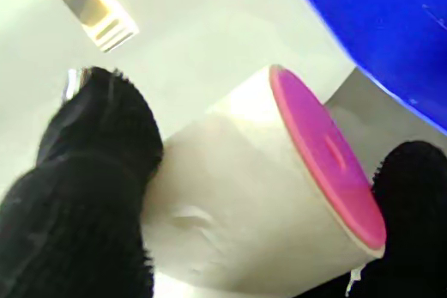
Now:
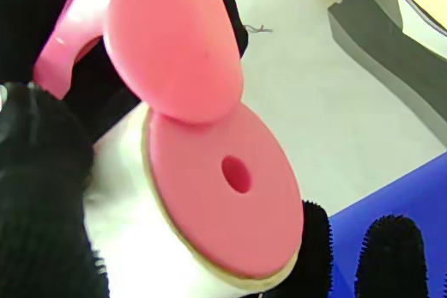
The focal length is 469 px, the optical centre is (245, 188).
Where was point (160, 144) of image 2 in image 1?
moved
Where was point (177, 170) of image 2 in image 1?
moved
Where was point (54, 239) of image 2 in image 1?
on the gripper
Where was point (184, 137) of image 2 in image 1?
moved
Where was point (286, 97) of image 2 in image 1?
out of view
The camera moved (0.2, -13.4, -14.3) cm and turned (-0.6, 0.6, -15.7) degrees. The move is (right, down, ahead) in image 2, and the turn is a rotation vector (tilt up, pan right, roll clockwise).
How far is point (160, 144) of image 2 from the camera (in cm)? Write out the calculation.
Match in image 1: it moved, so can't triangulate
Depth ≈ 8.6 cm
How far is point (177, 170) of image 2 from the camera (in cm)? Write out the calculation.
Match in image 1: it moved, so can't triangulate
Depth ≈ 8.7 cm
